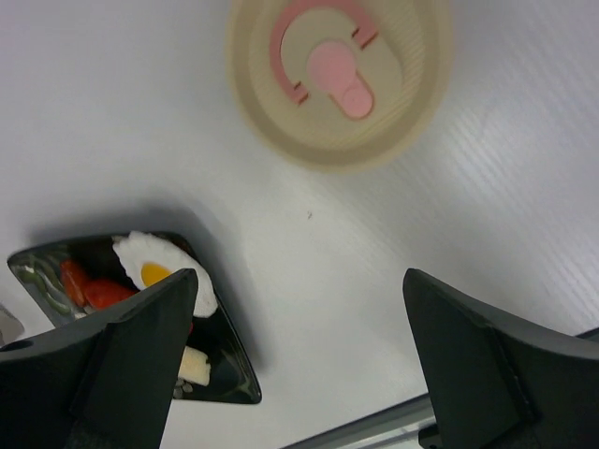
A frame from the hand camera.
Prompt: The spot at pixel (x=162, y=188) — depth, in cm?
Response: 26.7

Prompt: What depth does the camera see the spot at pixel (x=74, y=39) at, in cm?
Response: 22.4

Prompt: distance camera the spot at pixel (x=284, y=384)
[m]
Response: 0.355

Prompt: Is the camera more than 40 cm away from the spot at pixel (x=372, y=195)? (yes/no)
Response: No

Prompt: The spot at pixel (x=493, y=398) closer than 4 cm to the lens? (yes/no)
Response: No

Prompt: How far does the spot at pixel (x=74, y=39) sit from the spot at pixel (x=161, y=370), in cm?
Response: 21.8

